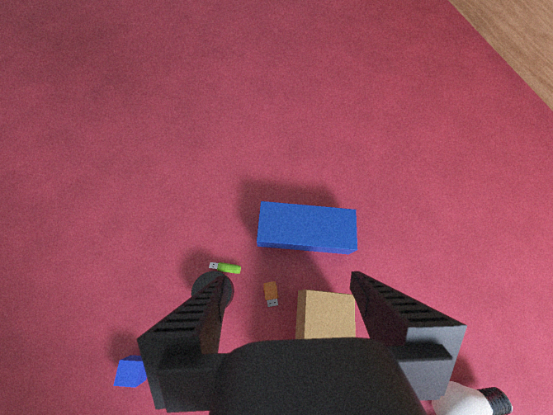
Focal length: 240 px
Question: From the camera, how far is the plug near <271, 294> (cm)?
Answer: It's 32.7 centimeters away.

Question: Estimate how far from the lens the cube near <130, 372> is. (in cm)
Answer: I'd estimate 27.5 centimeters.

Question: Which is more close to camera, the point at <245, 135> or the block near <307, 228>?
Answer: The block near <307, 228> sits closer.

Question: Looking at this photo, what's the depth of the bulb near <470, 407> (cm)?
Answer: Around 26.2 centimeters.

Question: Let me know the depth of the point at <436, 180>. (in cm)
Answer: 41.1 centimeters from the camera.

